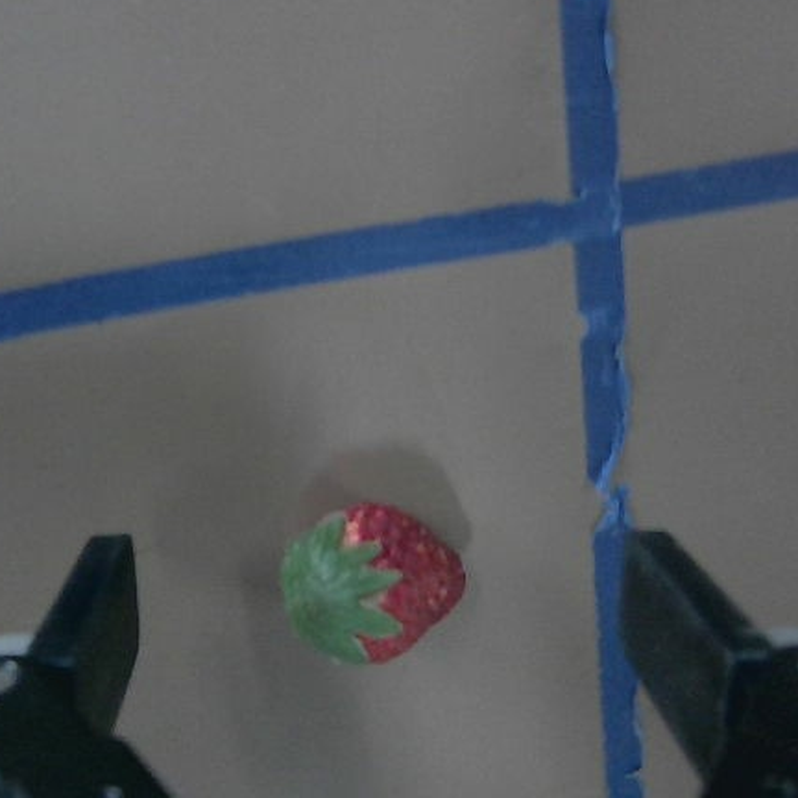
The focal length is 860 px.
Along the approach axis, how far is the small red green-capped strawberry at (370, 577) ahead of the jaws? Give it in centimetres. Looks like 1.5 centimetres.
